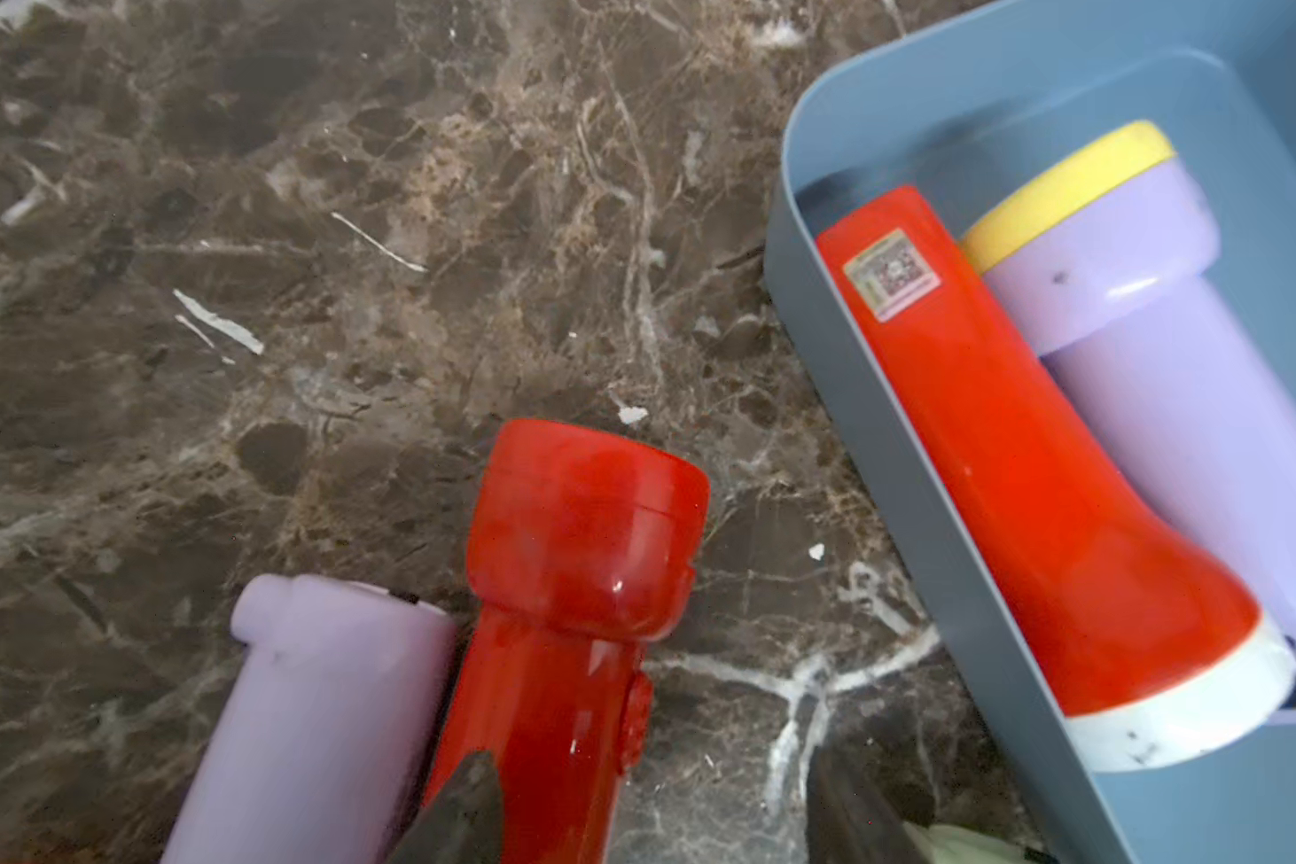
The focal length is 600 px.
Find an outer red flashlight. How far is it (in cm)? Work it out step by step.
Location: (593, 509)
Endpoints: (456, 685), (645, 728)
Span in pixels = √((645 − 456)² + (728 − 685)²) = 194 px
Physical span ≈ 3.5 cm
Depth = focal length × physical span / span in pixels = 600 × 3.5 / 194 = 10.8 cm
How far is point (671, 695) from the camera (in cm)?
14.1
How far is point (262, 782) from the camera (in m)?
0.100
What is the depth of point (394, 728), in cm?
10.8
